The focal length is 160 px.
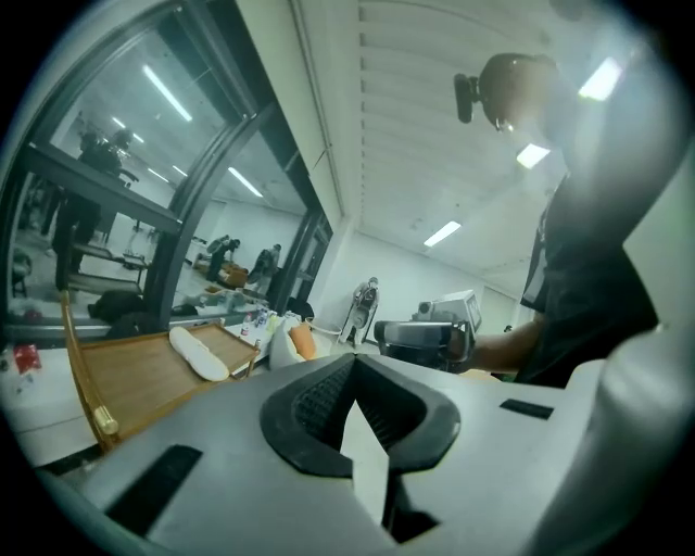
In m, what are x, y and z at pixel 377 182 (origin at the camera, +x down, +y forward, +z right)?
(-1.550, 2.469, 0.440)

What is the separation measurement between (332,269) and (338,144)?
2.309 meters

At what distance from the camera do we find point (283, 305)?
231.5 cm

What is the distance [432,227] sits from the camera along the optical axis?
305.1cm

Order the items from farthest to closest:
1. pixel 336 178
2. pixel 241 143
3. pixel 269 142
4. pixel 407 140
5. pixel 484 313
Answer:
pixel 484 313 > pixel 336 178 > pixel 407 140 > pixel 269 142 > pixel 241 143

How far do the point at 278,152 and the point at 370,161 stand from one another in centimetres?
131.7

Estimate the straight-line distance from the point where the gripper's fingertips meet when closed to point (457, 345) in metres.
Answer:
0.165

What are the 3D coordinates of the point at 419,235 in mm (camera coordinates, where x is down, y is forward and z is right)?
(-956, 3542, 1590)

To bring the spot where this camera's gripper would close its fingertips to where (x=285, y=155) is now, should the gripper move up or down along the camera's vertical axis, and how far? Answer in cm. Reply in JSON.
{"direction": "up", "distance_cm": 131.7}

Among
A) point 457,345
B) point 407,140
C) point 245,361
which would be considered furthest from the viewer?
point 407,140

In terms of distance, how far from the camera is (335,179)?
2.292 metres

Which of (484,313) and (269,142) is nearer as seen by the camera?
(269,142)

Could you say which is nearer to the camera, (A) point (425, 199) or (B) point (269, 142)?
(B) point (269, 142)

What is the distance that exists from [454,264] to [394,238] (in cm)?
190.9

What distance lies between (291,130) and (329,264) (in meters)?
2.485

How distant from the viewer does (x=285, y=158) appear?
1436 millimetres

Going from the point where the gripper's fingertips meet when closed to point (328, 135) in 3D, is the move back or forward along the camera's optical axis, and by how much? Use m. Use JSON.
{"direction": "forward", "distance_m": 1.345}

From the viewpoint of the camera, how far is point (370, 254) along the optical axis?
169.34 inches

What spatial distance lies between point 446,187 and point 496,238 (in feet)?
4.911

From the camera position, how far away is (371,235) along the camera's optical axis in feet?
14.249

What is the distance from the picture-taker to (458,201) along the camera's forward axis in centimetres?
207.7

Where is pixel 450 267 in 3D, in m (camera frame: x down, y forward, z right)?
(-0.249, 4.206, 2.811)

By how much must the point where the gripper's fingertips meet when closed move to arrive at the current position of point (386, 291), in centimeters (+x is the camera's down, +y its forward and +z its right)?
(33.9, 404.1, 90.5)

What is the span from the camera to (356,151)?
6.175ft

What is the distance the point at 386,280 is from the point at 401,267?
0.549 meters

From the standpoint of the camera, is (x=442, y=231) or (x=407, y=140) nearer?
(x=407, y=140)

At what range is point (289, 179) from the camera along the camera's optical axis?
1.728 meters
